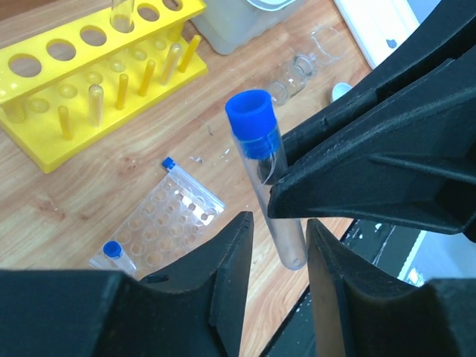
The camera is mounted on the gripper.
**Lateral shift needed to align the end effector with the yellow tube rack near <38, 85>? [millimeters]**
left by 203 millimeters

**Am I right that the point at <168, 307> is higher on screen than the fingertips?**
no

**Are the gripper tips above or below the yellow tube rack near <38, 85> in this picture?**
below

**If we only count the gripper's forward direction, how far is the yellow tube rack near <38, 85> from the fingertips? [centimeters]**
14.6 centimeters

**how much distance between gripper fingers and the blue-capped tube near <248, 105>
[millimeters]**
76 millimeters

